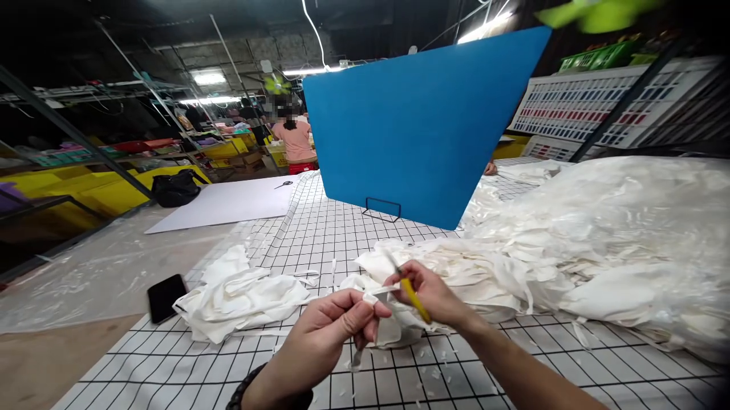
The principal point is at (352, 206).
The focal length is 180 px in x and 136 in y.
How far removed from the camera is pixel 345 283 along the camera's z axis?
1.477 ft

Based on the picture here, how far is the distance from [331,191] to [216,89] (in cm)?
741.4

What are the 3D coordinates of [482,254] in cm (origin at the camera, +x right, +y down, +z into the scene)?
(33.6, 16.6, 46.5)

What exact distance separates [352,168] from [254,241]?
0.514 meters

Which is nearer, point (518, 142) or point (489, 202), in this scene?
point (489, 202)

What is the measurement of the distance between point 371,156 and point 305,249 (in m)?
0.473

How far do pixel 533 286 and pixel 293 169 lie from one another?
7.884 feet

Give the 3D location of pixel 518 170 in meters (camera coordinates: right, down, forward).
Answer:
(0.834, -0.240, 0.904)

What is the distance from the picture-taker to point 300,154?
213.3 cm

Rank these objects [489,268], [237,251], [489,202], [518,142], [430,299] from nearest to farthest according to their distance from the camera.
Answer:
[430,299] < [489,268] < [237,251] < [489,202] < [518,142]

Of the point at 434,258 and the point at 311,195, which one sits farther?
the point at 311,195

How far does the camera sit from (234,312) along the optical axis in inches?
16.07

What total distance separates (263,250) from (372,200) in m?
0.471

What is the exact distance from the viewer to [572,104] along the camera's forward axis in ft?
3.362

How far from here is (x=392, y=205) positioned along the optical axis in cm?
70.1

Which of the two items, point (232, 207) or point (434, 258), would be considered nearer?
point (434, 258)

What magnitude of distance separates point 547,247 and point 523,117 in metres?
1.550

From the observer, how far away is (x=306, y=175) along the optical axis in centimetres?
115.9

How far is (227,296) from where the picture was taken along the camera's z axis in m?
0.436

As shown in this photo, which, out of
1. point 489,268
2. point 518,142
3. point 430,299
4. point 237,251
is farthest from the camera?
point 518,142

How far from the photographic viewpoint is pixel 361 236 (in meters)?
0.637

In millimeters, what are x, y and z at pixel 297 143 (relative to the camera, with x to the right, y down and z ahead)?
(-646, -966, 2056)

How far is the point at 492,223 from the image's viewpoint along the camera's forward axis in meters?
0.553
